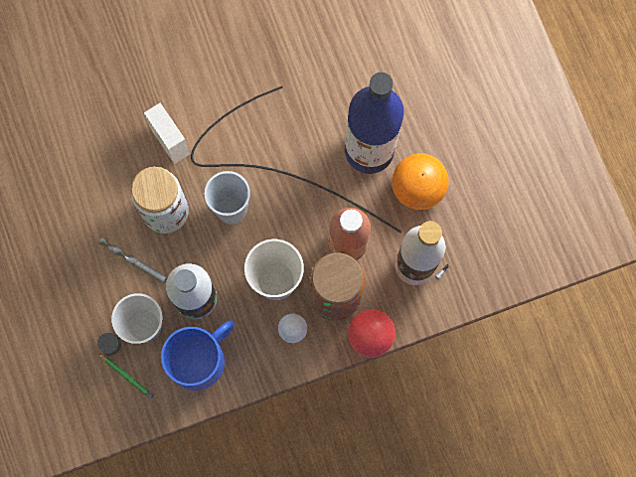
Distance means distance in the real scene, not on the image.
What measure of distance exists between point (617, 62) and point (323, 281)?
124.4 cm

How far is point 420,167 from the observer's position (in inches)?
67.77

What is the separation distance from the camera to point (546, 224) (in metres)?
1.783

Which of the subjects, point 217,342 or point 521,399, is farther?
point 521,399

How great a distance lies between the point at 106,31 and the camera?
1.842m

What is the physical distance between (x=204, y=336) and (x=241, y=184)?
0.228 m

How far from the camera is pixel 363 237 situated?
1655 mm

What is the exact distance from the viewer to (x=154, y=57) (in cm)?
183.4

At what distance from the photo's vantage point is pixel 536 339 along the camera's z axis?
2.448 meters

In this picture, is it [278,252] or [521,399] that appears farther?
[521,399]

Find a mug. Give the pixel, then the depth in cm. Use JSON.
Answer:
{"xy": [195, 356], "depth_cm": 173.4}

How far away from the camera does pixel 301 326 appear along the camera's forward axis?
1709 mm

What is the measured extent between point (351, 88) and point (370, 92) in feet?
0.978

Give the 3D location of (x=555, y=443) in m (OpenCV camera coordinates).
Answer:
(0.481, 0.417, 2.404)

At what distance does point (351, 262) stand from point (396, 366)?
2.817 ft

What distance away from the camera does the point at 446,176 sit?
1.738m

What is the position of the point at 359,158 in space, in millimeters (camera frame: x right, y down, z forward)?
(60, -117, 1732)

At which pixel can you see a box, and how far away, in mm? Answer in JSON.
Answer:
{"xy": [167, 133], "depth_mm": 1725}
